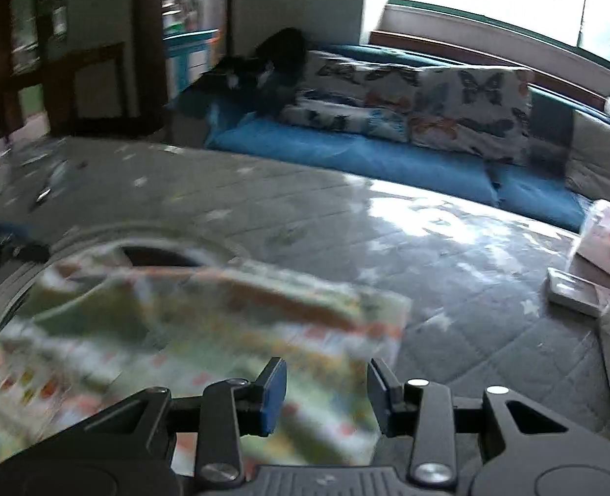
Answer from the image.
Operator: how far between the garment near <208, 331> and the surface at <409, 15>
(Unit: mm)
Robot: I'd say 2549 millimeters.
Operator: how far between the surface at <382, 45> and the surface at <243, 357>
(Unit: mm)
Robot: I'd say 2168 millimeters.
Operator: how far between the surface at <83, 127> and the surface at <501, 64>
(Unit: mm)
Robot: I'd say 3269 millimeters.
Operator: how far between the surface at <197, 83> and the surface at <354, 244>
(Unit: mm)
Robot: I'd say 1374 millimeters.
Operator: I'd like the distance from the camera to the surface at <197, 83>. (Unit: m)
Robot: Depth: 1.415 meters.
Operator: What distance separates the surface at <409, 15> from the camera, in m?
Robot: Roughly 2.048 meters.
